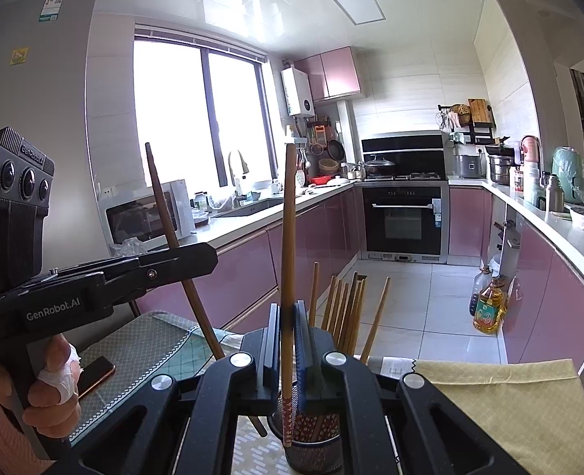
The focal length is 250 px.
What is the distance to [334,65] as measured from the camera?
224.2 cm

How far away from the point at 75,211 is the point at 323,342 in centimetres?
63.7

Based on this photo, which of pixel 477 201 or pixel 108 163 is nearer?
pixel 108 163

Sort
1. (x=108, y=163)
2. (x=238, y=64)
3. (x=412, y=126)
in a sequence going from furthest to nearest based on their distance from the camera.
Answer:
(x=412, y=126) → (x=238, y=64) → (x=108, y=163)

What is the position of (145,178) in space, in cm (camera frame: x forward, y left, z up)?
(122.0, 81.5, 33.9)

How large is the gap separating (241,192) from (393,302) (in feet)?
4.460

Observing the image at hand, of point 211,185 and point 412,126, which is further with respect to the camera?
point 412,126

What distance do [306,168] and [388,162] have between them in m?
0.829

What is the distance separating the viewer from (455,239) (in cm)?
196.1

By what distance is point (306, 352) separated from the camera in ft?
0.269

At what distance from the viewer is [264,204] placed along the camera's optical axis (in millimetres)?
1795

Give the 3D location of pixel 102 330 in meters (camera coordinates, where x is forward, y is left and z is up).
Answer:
(0.477, 0.480, -0.231)

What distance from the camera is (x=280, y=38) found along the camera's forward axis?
6.067 ft

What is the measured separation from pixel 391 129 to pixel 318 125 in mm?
825

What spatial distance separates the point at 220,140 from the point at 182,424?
202.7cm

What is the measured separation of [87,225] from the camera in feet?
1.531

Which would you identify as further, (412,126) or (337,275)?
(412,126)

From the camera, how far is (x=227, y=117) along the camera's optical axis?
1.909m

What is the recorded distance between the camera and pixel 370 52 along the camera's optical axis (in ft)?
7.251

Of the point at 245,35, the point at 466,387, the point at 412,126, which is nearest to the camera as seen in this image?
the point at 466,387

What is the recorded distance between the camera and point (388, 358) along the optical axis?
337 mm

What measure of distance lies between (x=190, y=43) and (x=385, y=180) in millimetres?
2042

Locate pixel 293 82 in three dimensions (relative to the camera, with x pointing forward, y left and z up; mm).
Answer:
(2221, -21, 1572)
